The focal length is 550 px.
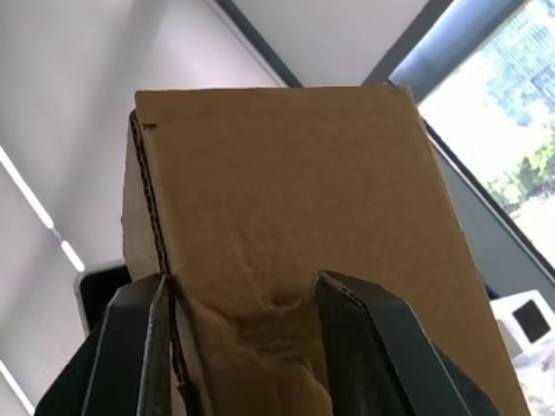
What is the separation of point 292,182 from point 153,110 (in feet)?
0.11

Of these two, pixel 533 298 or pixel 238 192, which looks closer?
pixel 238 192

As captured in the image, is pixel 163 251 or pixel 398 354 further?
pixel 163 251

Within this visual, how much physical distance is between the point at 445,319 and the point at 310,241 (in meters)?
0.03

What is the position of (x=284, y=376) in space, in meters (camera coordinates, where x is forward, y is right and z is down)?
(0.096, 0.001, 0.030)

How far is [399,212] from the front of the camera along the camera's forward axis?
4.94 inches

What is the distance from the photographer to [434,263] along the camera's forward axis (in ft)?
0.41

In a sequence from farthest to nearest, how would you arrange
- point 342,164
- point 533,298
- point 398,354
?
point 533,298 → point 342,164 → point 398,354

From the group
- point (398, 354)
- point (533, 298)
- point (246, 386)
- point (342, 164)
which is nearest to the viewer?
point (398, 354)

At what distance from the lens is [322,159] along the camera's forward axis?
0.405ft

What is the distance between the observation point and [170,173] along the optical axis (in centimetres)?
10.8

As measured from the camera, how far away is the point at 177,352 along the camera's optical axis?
0.10 meters

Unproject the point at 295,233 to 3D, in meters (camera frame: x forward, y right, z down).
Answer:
(0.114, 0.003, 0.005)

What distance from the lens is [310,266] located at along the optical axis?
0.11m

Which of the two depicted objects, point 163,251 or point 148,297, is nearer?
point 148,297

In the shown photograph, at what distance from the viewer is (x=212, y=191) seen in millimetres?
110

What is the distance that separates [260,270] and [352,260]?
0.068 feet

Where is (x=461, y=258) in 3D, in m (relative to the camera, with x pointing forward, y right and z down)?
(0.127, 0.041, 0.011)

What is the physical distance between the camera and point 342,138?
0.420 ft

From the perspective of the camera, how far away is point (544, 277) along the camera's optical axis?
39.95 inches

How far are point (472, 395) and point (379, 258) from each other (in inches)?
2.08

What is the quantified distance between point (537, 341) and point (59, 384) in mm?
734

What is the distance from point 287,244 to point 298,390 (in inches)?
1.17
